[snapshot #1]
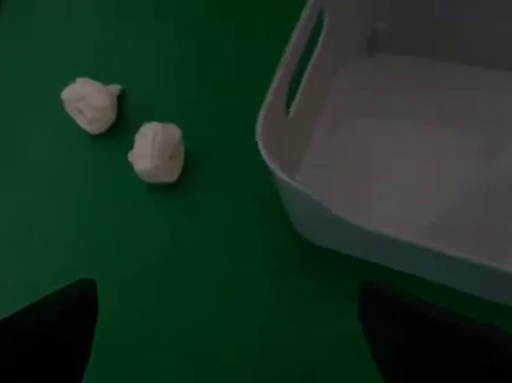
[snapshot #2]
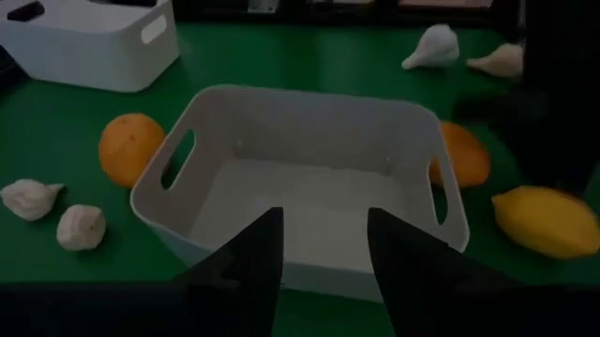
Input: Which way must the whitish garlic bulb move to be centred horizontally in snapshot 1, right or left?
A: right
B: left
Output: A: right
